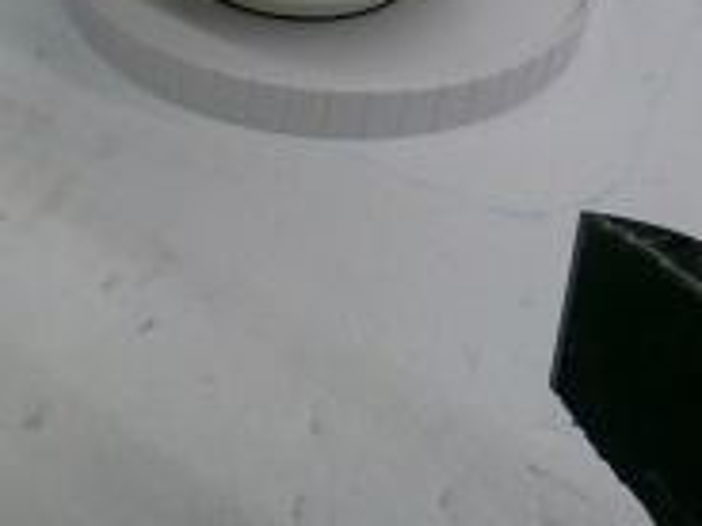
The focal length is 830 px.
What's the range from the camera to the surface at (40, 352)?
6.6 in
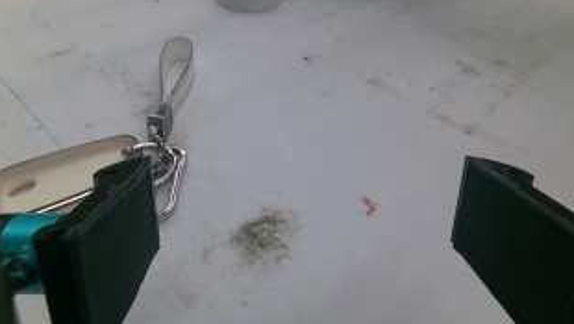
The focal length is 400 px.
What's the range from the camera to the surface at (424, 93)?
10.6 in
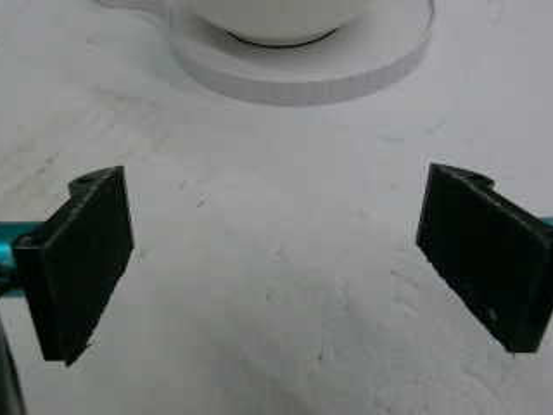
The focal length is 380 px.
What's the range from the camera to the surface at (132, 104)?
8.1 in
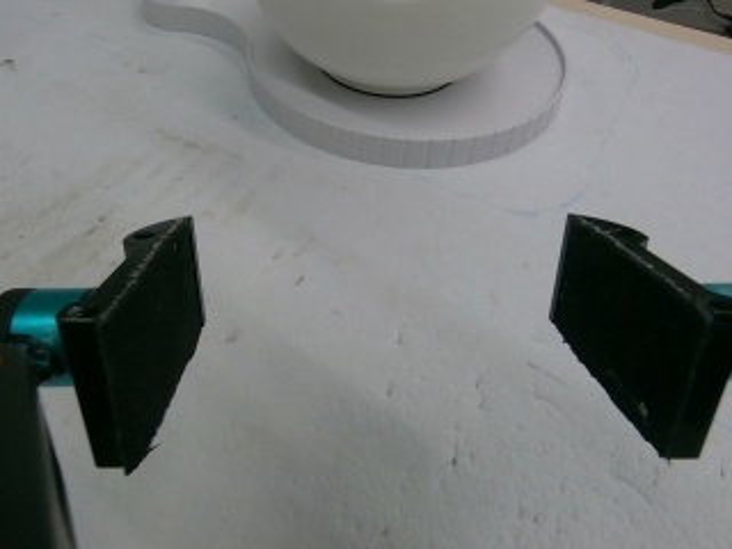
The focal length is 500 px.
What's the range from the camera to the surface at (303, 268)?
7.2 in
